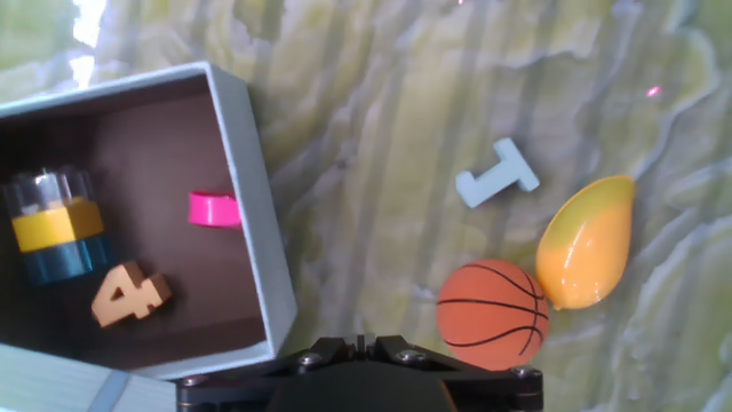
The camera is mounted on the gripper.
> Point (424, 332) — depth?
~12.6 inches
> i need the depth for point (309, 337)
~12.7 inches
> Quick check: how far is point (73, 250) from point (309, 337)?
~5.6 inches
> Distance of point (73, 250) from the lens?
~11.2 inches
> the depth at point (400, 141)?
~12.2 inches
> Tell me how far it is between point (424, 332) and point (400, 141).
~4.7 inches
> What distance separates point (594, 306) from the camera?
~12.5 inches
